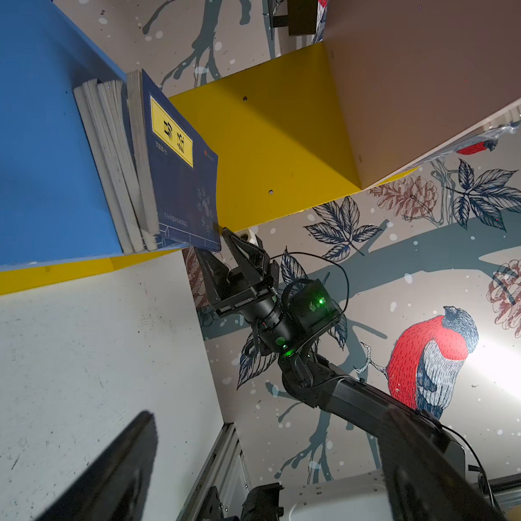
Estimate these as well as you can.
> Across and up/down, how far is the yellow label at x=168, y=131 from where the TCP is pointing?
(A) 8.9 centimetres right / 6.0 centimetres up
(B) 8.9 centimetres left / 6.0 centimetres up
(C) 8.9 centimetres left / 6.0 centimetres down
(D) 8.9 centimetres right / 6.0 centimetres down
(B) 8.9 centimetres left / 6.0 centimetres up
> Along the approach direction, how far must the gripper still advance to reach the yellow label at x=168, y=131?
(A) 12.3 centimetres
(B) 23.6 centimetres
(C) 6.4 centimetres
(B) 23.6 centimetres
